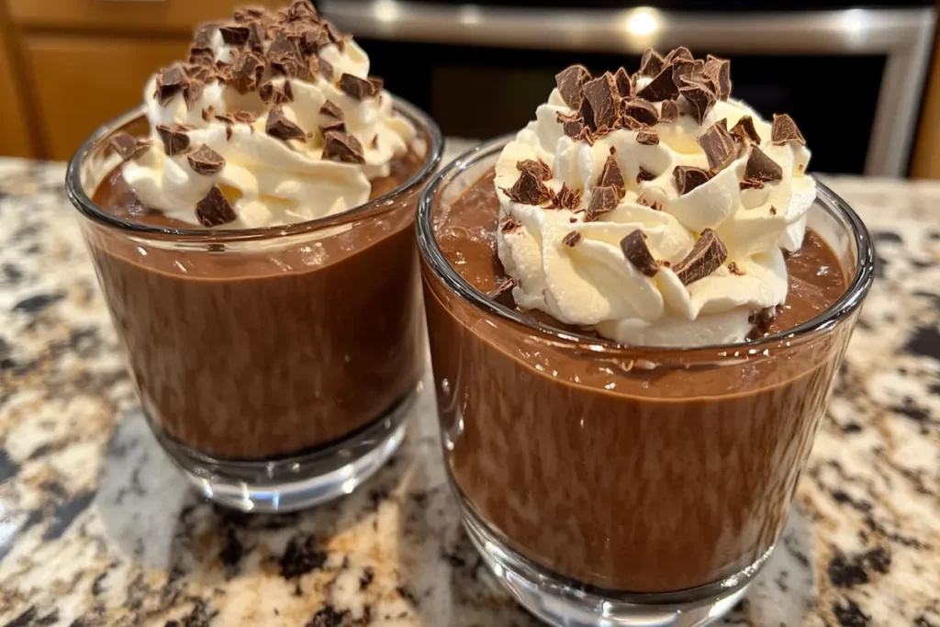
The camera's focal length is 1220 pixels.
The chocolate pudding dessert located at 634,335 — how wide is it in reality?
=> ~7.9 centimetres
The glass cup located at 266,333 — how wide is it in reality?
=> ~9.4 centimetres
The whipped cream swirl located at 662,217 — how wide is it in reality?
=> ~5.7 centimetres
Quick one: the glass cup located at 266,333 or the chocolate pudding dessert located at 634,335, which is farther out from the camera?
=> The glass cup
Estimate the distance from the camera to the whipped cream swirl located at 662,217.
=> ~22.8 centimetres
